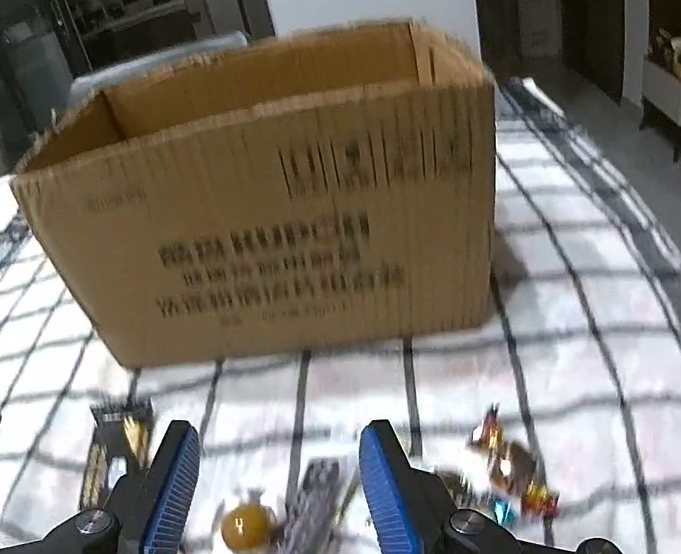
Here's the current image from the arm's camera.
| depth diff pixel (168, 80) - pixel (530, 497) (centimetres) | 12 |
| depth to pixel (65, 146) (centimetres) | 24 |
| pixel (642, 540) camera range (centimetres) | 16 |
| pixel (276, 383) camera depth (centimetres) | 27 |
| pixel (453, 301) or pixel (393, 221) farther away | pixel (453, 301) |
| distance from pixel (642, 540) to pixel (453, 301) (centimetres) | 16 |
| Euclidean distance pixel (276, 383) to pixel (168, 80) (centimetres) | 22 |
